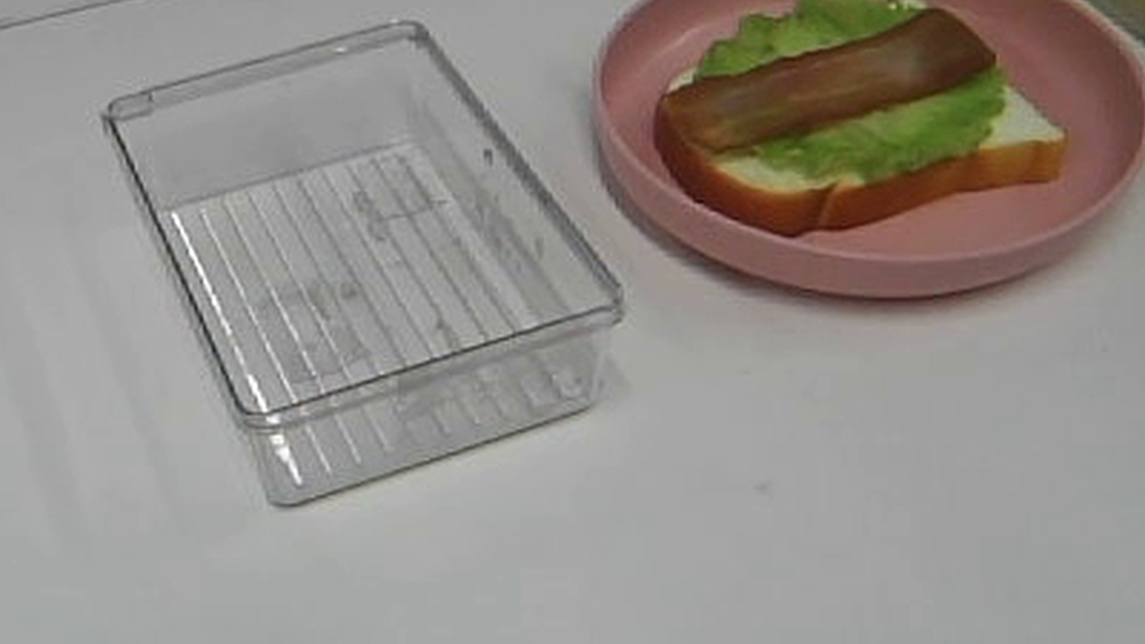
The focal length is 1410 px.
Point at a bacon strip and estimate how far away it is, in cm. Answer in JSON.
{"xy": [805, 93], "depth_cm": 54.6}
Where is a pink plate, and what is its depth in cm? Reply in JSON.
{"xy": [1060, 52], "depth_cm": 57.5}
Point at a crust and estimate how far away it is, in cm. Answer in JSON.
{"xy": [825, 207], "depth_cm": 52.6}
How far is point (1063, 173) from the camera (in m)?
0.547
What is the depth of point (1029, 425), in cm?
47.6
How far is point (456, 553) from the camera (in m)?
0.456
